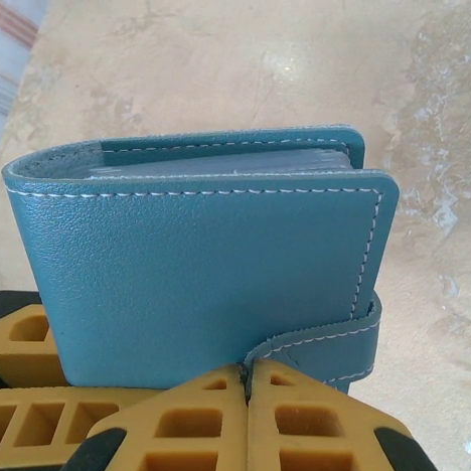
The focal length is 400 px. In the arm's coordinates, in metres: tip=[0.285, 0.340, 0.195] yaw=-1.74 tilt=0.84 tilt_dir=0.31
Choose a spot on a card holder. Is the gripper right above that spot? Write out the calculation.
Card holder: at (173, 277)
Going straight down, the gripper lands at: (384, 358)
Gap right in the picture: about -0.006 m
Gap up in the picture: about 0.022 m
Picture right, in the arm's axes = (cos(yaw), sin(yaw)) = (cos(-1.74), sin(-1.74)) = (-0.168, -0.986)
Picture up, in the arm's axes = (-sin(yaw), cos(yaw)) = (0.986, -0.168)
Move = gap right * picture right + gap up * picture up = -0.006 * (-0.168, -0.986) + 0.022 * (0.986, -0.168) = (0.023, 0.002) m
New position = tip + move = (0.285, 0.340) + (0.023, 0.002) = (0.308, 0.342) m
Distance to move = sqrt(0.023^2 + 0.002^2) = 0.023 m
Lined up (within 0.02 m)? 0.023 >= 0.02, so no
